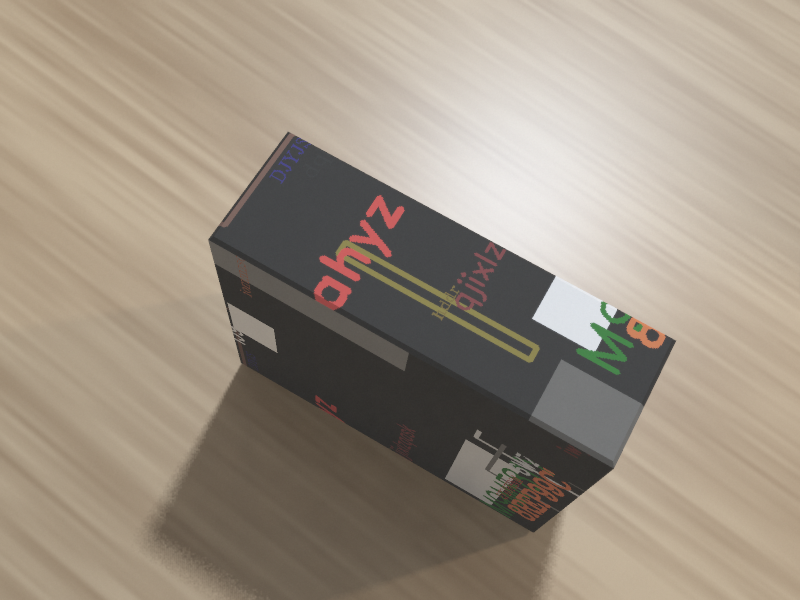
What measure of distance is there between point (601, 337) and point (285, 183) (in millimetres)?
64

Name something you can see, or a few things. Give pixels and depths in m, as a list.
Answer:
- box (430, 335): 0.170 m

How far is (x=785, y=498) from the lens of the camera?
0.237 meters

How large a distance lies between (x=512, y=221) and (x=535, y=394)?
10.1 cm

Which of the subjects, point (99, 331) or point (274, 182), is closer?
point (274, 182)

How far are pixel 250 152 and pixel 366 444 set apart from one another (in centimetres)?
8.7

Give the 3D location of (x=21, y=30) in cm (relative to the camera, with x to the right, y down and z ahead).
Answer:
(-10.7, -7.6, 27.3)

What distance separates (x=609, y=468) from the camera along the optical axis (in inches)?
6.49

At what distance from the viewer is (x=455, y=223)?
0.179m

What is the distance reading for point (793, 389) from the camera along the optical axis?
24.8cm

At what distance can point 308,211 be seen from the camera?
0.177 m

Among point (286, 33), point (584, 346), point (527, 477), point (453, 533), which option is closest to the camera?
point (584, 346)

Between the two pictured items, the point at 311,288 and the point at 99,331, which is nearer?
the point at 311,288

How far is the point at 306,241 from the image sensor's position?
17.5 cm

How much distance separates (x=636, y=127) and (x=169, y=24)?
0.137m

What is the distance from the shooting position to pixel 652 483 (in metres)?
0.236

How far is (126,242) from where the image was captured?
25.0 cm

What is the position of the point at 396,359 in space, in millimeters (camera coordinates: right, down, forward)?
(-1, 11, 176)
